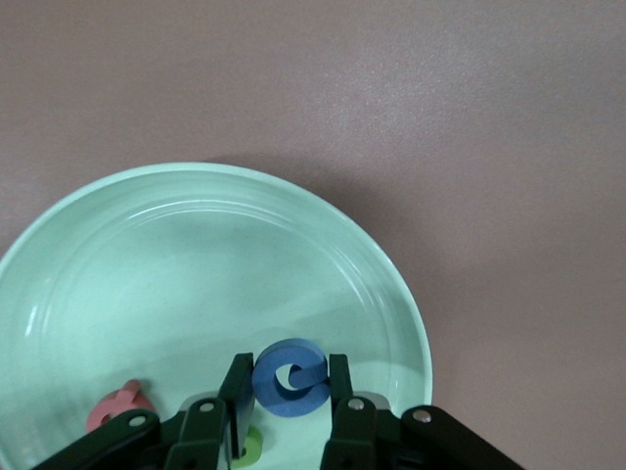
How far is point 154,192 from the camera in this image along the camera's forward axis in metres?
0.16

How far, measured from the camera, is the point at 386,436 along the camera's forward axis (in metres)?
0.11

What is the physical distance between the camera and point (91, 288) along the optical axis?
0.576ft

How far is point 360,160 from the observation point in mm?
168

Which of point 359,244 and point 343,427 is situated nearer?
point 343,427

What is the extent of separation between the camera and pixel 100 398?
18.8 cm

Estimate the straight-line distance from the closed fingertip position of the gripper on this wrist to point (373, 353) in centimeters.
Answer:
4.1

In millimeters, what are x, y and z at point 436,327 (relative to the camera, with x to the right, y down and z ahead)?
(59, 44, 183)

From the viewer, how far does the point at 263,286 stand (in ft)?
0.58

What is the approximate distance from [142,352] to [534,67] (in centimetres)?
22.0

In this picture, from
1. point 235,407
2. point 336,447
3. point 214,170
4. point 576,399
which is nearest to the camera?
point 336,447

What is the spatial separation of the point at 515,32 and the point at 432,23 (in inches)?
1.38

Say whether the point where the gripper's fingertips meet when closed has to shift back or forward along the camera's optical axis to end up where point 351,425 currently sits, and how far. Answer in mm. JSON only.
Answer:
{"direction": "back", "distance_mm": 59}

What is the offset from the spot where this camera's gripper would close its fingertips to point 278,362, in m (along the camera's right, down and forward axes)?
(-0.004, -0.009, -0.012)

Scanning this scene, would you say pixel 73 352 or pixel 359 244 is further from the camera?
pixel 73 352

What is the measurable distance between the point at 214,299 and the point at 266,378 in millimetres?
47

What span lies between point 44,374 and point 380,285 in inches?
6.53

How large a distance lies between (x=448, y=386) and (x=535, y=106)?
137 millimetres

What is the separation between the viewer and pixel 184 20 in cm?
15.8

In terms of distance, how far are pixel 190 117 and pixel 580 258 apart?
0.19 m

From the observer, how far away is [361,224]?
0.17m

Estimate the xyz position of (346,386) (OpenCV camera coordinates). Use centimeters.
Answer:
(1.1, 5.1, 13.0)

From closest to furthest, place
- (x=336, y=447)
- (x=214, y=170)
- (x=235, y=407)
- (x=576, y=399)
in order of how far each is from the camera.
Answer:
1. (x=336, y=447)
2. (x=235, y=407)
3. (x=214, y=170)
4. (x=576, y=399)

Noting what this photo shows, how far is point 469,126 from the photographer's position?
0.16 m

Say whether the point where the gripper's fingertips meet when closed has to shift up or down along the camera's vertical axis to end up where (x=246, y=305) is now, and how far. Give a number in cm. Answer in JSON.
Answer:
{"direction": "up", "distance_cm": 2.8}

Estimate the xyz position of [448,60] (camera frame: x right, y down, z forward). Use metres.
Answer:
(0.056, -0.075, 0.159)

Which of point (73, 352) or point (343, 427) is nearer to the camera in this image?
point (343, 427)
